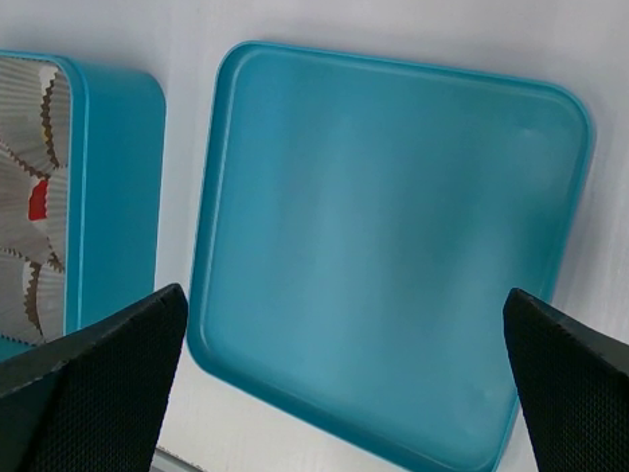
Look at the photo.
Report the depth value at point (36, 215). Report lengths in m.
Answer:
0.361 meters.
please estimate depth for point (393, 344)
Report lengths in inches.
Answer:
10.1 inches.
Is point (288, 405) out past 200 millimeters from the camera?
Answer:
Yes.
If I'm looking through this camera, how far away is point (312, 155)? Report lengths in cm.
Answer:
26.6 centimeters.
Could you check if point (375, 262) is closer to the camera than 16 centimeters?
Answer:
No.
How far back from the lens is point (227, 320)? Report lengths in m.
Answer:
0.307 meters.
